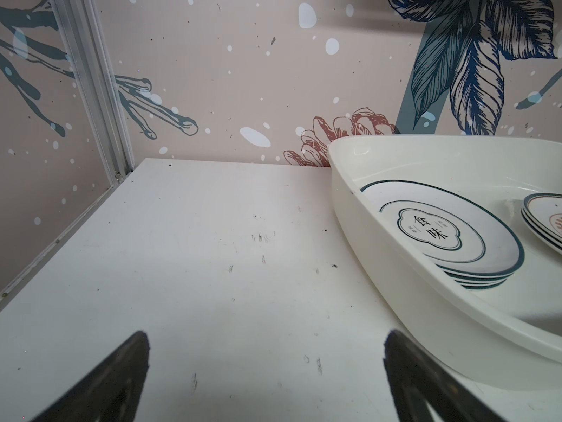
camera range to pixel (168, 139):
18.0 inches
depth reading for pixel (233, 348):
7.7 inches
pixel (168, 139) / pixel (233, 348) distance:
15.7 inches
distance from camera to pixel (374, 170):
16.2 inches
pixel (91, 276) or pixel (419, 307) in front:
pixel (419, 307)
